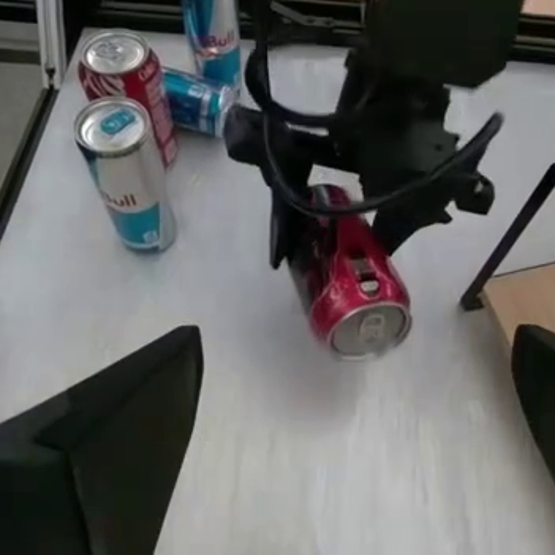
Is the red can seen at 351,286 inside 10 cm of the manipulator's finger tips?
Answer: no
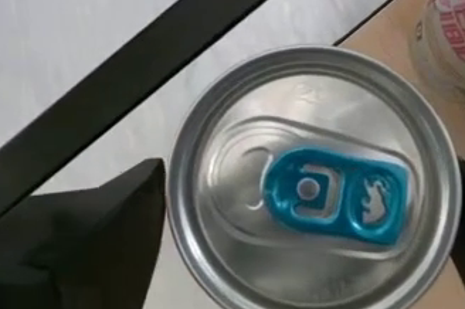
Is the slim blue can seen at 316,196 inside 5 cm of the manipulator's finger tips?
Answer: yes
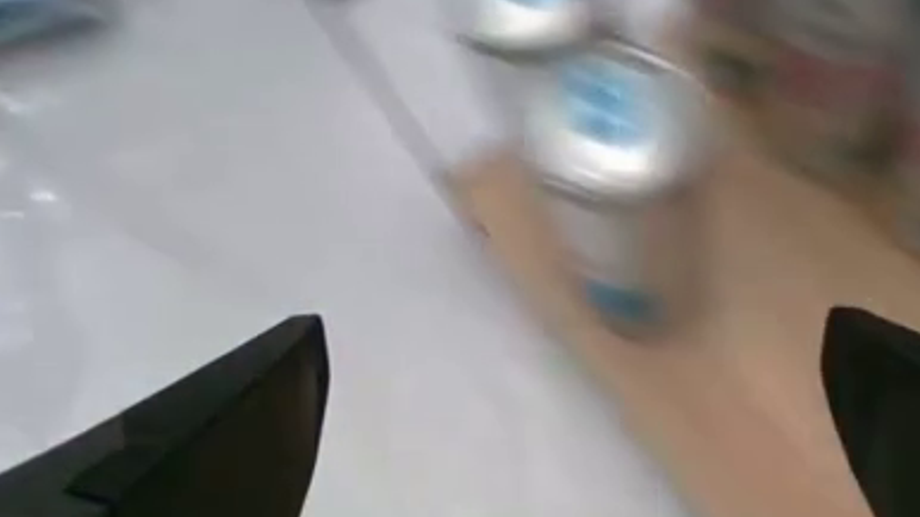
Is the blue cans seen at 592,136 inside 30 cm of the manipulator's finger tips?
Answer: yes
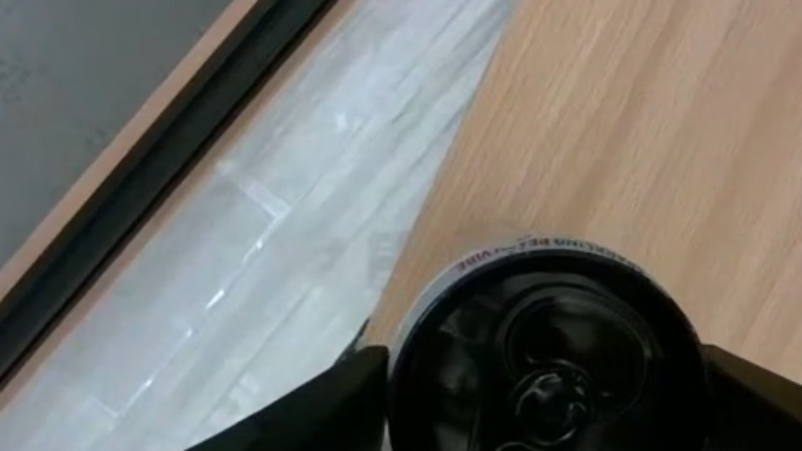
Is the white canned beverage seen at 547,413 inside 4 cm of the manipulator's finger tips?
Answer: yes
